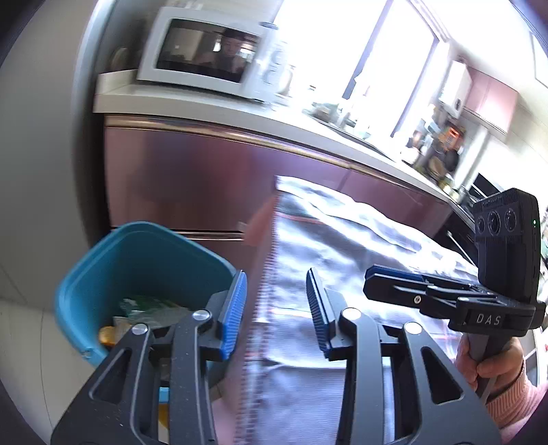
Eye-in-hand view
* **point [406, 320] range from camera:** 20.4 centimetres.
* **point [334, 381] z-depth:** 12.7 centimetres.
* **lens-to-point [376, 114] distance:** 118.6 centimetres.
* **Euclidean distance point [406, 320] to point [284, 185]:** 28.1 centimetres.
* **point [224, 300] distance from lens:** 9.0 centimetres.
